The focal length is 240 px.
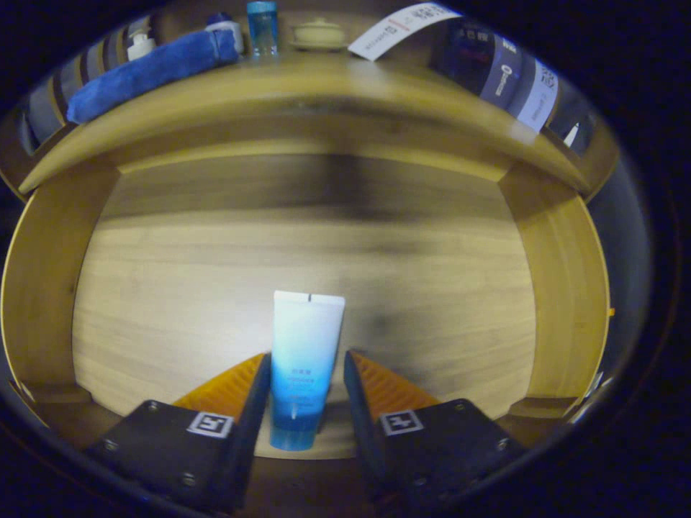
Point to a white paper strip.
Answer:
(402,26)

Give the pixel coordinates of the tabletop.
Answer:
[304, 86]

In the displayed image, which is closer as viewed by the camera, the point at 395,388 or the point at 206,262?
the point at 395,388

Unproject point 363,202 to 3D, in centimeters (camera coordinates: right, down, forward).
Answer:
(1.7, -5.8, 20.7)

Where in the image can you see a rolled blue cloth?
(153,72)

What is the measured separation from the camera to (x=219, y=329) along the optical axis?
0.480ft

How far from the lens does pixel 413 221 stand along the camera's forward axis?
208mm

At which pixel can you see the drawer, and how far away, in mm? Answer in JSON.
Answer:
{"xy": [304, 237], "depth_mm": 186}

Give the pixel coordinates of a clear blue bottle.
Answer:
(263, 26)

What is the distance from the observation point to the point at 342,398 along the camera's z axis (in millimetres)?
141

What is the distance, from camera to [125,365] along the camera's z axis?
11.2cm

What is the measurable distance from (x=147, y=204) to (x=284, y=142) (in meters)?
0.16

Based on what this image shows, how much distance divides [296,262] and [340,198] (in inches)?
3.13

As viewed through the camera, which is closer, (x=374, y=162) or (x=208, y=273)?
(x=208, y=273)

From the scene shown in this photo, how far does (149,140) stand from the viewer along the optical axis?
157mm

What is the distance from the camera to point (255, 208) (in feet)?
0.62

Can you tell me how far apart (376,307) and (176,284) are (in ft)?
0.52

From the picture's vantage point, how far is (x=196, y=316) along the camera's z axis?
0.15 metres

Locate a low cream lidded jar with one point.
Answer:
[317,34]

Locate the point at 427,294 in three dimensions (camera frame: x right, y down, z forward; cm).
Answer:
(6.8, 3.2, 18.1)

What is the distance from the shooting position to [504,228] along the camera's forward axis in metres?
0.23

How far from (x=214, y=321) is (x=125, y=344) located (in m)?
0.10
